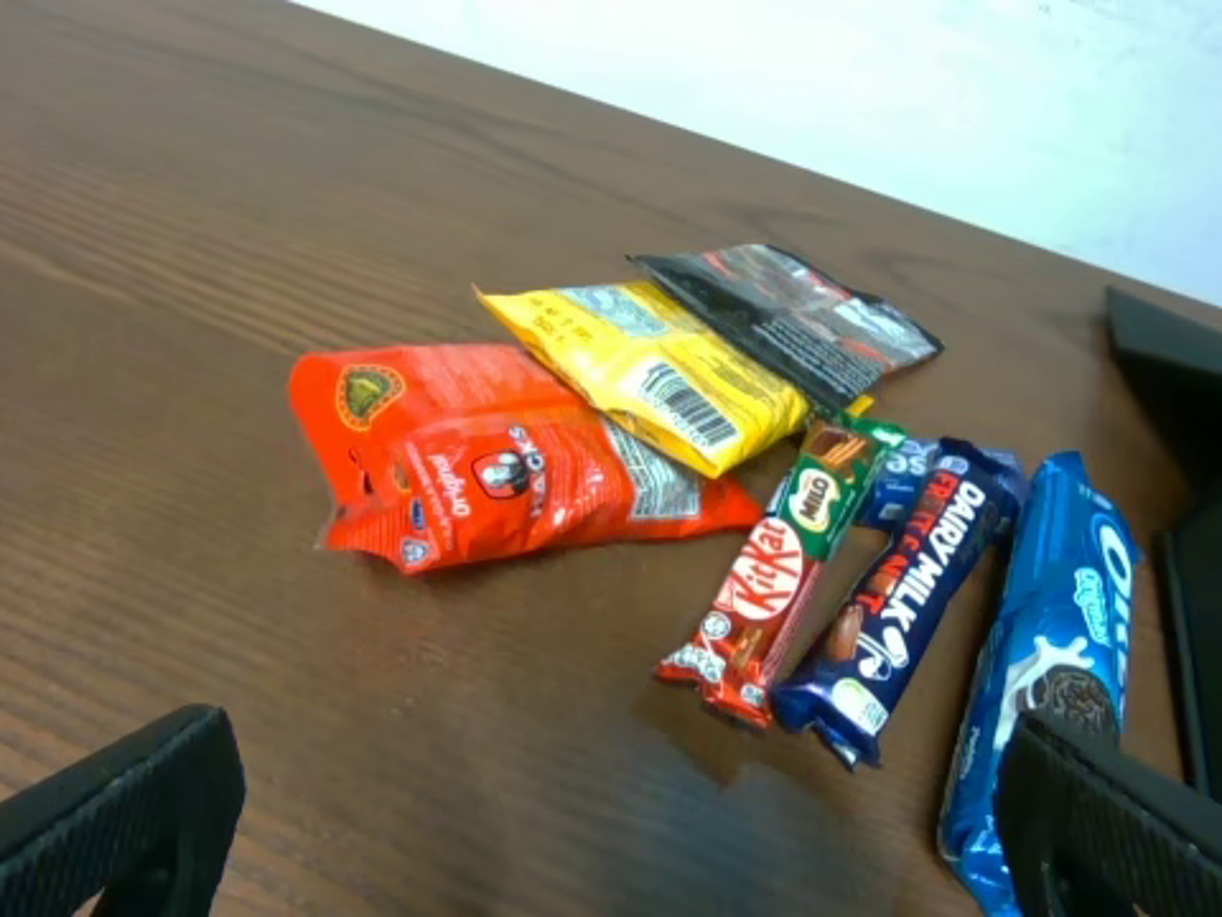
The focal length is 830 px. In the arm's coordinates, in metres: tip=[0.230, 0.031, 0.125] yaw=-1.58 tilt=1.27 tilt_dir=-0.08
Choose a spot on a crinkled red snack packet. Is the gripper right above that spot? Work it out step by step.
Crinkled red snack packet: pixel (479, 459)
Spot straight below the gripper: below the image
Gap right in the image ≈ -0.019 m
Gap up in the image ≈ 0.140 m
Image right, in the arm's axes = (cos(yaw), sin(yaw)) = (cos(-1.58), sin(-1.58)) = (-0.009, -1.000)
Image up, in the arm's axes = (-sin(yaw), cos(yaw)) = (1.000, -0.009)
Move = gap right * image right + gap up * image up = -0.019 * (-0.009, -1.000) + 0.140 * (1.000, -0.009) = (0.140, 0.018) m
Target = tip + move = (0.230, 0.031) + (0.140, 0.018) = (0.370, 0.049) m
Length of the move = sqrt(0.140^2 + 0.018^2) = 0.141 m
Lined up (within 0.02 m)? 0.141 >= 0.02, so no
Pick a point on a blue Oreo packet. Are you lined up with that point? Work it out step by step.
Blue Oreo packet: pixel (1042, 676)
Spot straight below the gripper: below the image
Gap right in the image ≈ 0.154 m
Gap up in the image ≈ 0.087 m
Image right, in the arm's axes = (cos(yaw), sin(yaw)) = (cos(-1.58), sin(-1.58)) = (-0.009, -1.000)
Image up, in the arm's axes = (-sin(yaw), cos(yaw)) = (1.000, -0.009)
Move = gap right * image right + gap up * image up = 0.154 * (-0.009, -1.000) + 0.087 * (1.000, -0.009) = (0.086, -0.155) m
Target = tip + move = (0.230, 0.031) + (0.086, -0.155) = (0.316, -0.124) m
Length of the move = sqrt(0.086^2 + (-0.155)^2) = 0.177 m
Lined up (within 0.02 m)? 0.177 >= 0.02, so no
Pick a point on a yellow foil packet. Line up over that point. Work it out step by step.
Yellow foil packet: pixel (658, 370)
Spot straight below the gripper: below the image
Gap right in the image ≈ 0.035 m
Gap up in the image ≈ 0.183 m
Image right, in the arm's axes = (cos(yaw), sin(yaw)) = (cos(-1.58), sin(-1.58)) = (-0.009, -1.000)
Image up, in the arm's axes = (-sin(yaw), cos(yaw)) = (1.000, -0.009)
Move = gap right * image right + gap up * image up = 0.035 * (-0.009, -1.000) + 0.183 * (1.000, -0.009) = (0.183, -0.037) m
Target = tip + move = (0.230, 0.031) + (0.183, -0.037) = (0.413, -0.006) m
Length of the move = sqrt(0.183^2 + (-0.037)^2) = 0.187 m
Lined up to begin with (within 0.02 m)? 0.187 >= 0.02, so no
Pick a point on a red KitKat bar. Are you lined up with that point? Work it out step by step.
Red KitKat bar: pixel (772, 574)
Spot straight below the gripper: below the image
Gap right in the image ≈ 0.080 m
Gap up in the image ≈ 0.125 m
Image right, in the arm's axes = (cos(yaw), sin(yaw)) = (cos(-1.58), sin(-1.58)) = (-0.009, -1.000)
Image up, in the arm's axes = (-sin(yaw), cos(yaw)) = (1.000, -0.009)
Move = gap right * image right + gap up * image up = 0.080 * (-0.009, -1.000) + 0.125 * (1.000, -0.009) = (0.124, -0.081) m
Target = tip + move = (0.230, 0.031) + (0.124, -0.081) = (0.354, -0.050) m
Length of the move = sqrt(0.124^2 + (-0.081)^2) = 0.148 m
Lined up (within 0.02 m)? 0.148 >= 0.02, so no
